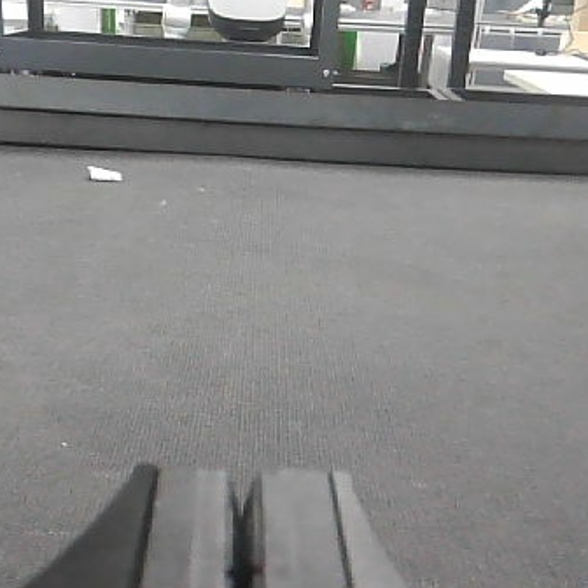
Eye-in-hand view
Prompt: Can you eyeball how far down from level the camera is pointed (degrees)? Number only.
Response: 20

